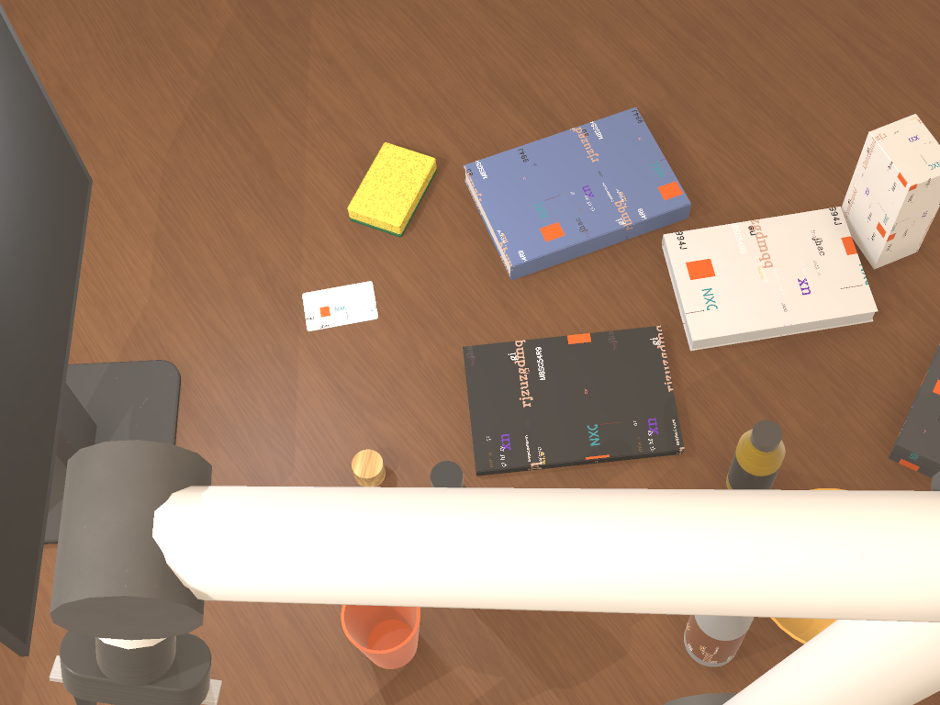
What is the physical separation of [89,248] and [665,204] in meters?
0.713

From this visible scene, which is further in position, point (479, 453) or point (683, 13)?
point (683, 13)

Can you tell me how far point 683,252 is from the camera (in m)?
1.511

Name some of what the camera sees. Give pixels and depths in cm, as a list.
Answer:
- cup (383,632): 133.3 cm
- monitor (42,340): 127.2 cm

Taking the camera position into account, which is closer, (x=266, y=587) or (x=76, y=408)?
(x=266, y=587)

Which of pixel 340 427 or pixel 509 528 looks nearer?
pixel 509 528

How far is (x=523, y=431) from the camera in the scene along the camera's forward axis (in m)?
1.426

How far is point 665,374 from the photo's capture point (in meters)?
1.451

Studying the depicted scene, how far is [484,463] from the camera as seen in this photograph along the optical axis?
55.51 inches

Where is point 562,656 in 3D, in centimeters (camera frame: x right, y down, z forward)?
(9.5, 31.4, 131.6)

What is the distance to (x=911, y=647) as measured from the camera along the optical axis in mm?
750

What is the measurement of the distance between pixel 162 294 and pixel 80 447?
23.8 centimetres

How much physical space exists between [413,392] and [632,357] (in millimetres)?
254

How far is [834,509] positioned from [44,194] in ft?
3.000

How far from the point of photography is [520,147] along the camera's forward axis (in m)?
1.588

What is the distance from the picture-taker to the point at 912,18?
66.75 inches

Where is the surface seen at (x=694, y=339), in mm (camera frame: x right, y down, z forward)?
(256, -15, 1456)

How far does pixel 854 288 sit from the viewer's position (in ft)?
4.845
